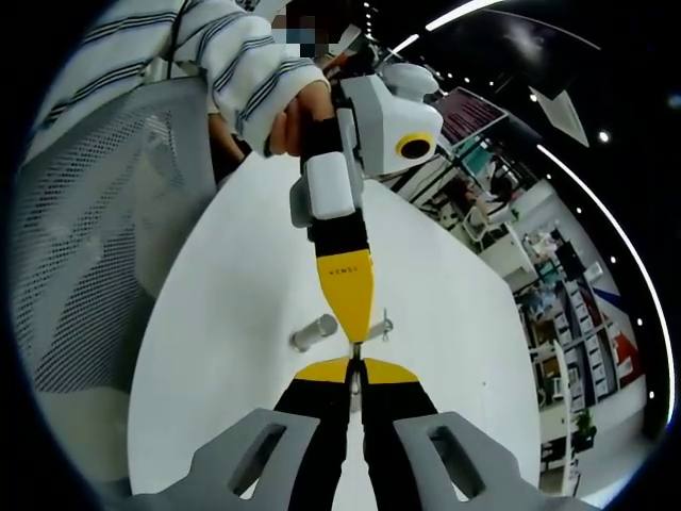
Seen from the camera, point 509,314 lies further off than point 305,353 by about 49.4 centimetres.
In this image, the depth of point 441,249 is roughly 57.7 centimetres.
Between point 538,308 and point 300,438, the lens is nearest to point 300,438.
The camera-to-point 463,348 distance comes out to 40.2 centimetres.
